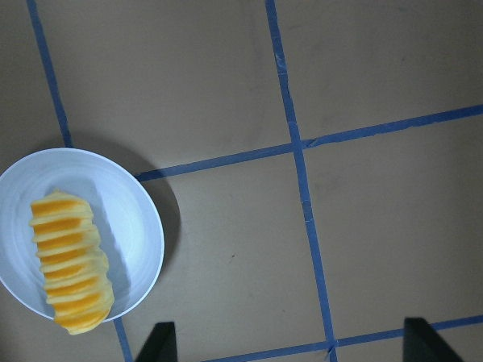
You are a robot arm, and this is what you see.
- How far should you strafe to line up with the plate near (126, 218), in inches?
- 6 inches to the left
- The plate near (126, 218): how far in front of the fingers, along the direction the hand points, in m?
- approximately 0.27 metres
